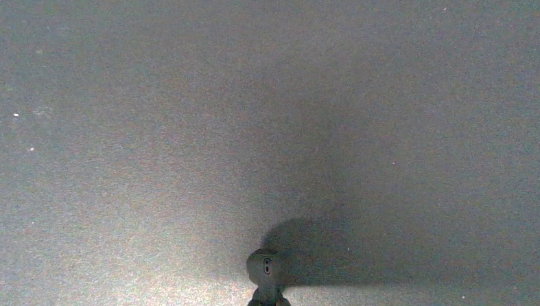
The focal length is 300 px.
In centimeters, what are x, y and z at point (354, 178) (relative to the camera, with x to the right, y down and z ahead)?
(3.4, 1.0, 12.1)

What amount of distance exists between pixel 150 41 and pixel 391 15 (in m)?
0.102

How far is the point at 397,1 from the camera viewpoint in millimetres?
120

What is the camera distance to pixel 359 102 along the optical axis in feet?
0.396

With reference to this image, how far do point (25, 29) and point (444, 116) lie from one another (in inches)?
7.41

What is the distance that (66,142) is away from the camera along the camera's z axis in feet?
0.430

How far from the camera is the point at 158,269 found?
12.7cm

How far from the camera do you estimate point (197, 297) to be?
126 mm

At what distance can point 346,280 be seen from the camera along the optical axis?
0.395 ft

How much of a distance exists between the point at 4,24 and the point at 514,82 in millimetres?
223

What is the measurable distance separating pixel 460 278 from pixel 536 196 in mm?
43

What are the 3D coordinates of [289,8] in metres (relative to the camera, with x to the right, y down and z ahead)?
(0.008, -0.060, 0.123)

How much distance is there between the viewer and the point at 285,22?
123 mm

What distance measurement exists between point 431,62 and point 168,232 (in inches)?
5.07

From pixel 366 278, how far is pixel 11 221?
161mm

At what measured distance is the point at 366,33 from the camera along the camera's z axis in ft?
0.396

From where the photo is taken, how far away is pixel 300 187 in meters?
0.122

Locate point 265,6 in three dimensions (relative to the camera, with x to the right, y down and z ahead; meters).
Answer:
(-0.002, -0.062, 0.124)
